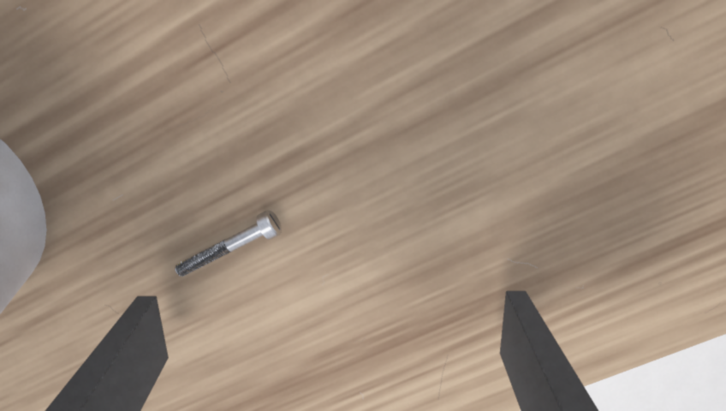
<question>At what distance from the camera does the spot at (x=401, y=187) appear, in inches? Leave out the unit.</question>
<answer>5.6</answer>
<question>Pick the farther one: the spot at (x=470, y=19) or the spot at (x=236, y=303).</question>
<answer>spot at (x=236, y=303)</answer>
<question>Estimate the true distance between the bolt at (x=233, y=242) and the spot at (x=441, y=5). I need it in inches. Leave out the unit.</question>
<answer>3.2</answer>
<question>Depth estimate for the bolt at (x=233, y=242), please. I need it in inches. Leave out the unit.</question>
<answer>5.6</answer>
<question>Estimate the camera's range to the spot at (x=441, y=5). I need it in inches. Leave out the unit.</question>
<answer>4.9</answer>
<question>I'd like the distance from the camera to the spot at (x=362, y=355). I need it in inches. Leave out the unit.</question>
<answer>6.4</answer>
<question>Check whether the spot at (x=560, y=5) lies at a greater depth than the spot at (x=175, y=306). Reply YES or NO.</question>
<answer>NO</answer>
